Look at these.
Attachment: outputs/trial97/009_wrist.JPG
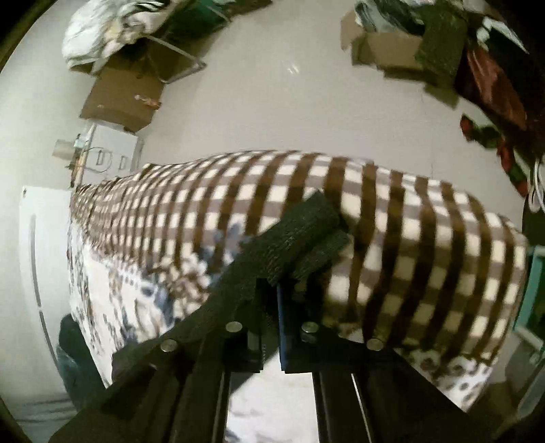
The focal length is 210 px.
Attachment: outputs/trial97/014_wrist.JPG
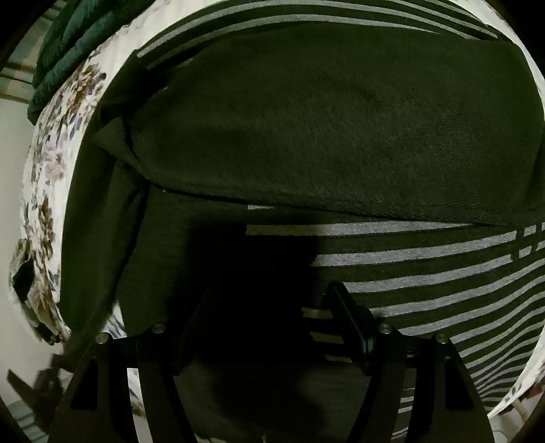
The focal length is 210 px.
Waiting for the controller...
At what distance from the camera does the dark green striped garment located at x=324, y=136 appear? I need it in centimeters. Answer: about 9.8 cm
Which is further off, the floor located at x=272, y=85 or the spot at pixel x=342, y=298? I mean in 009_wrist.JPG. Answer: the floor located at x=272, y=85
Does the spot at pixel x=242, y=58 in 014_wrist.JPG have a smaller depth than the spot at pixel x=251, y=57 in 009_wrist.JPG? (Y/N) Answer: Y
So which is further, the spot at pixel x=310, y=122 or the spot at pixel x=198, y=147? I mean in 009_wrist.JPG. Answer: the spot at pixel x=198, y=147
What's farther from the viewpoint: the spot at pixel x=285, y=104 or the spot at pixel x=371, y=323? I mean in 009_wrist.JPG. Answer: the spot at pixel x=285, y=104
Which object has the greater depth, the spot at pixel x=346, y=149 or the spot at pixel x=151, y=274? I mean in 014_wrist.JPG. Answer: the spot at pixel x=151, y=274
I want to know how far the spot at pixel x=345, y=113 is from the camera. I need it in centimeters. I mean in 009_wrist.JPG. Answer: about 53.7 cm
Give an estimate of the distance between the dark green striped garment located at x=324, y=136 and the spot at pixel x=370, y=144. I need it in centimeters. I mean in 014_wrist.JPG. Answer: about 2.5 cm
